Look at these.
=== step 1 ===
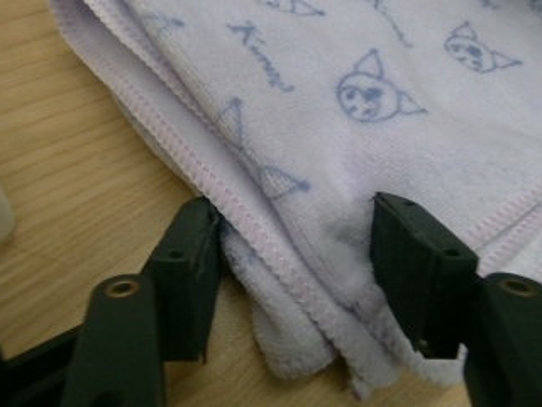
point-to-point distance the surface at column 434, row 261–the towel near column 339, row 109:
4.8 centimetres.
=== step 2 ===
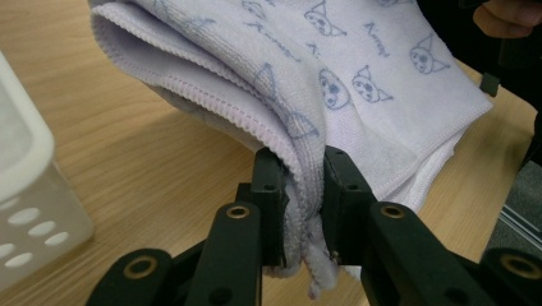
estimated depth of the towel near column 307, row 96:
9.7 centimetres.
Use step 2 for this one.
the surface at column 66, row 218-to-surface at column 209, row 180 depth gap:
6.3 centimetres.
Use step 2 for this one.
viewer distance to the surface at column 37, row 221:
11.4 centimetres.
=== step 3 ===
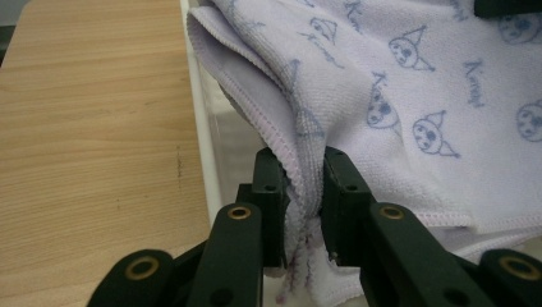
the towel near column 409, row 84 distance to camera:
16.3 centimetres.
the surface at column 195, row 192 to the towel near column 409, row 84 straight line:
15.8 centimetres.
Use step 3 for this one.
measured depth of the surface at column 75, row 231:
17.9 centimetres.
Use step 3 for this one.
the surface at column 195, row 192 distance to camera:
20.1 centimetres.
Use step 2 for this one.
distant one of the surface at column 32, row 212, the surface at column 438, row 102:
The surface at column 438, row 102.
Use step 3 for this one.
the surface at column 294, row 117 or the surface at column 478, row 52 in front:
The surface at column 294, row 117.
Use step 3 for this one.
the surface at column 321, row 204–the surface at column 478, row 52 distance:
14.9 centimetres.
